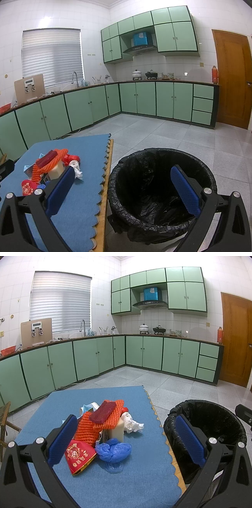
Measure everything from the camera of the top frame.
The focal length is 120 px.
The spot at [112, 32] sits 234.9 cm from the camera.
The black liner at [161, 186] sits 45.7 cm from the camera.
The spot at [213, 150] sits 118.1 cm from the camera.
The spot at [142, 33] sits 207.4 cm from the camera.
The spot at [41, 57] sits 162.8 cm from the camera.
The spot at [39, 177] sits 30.0 cm from the camera.
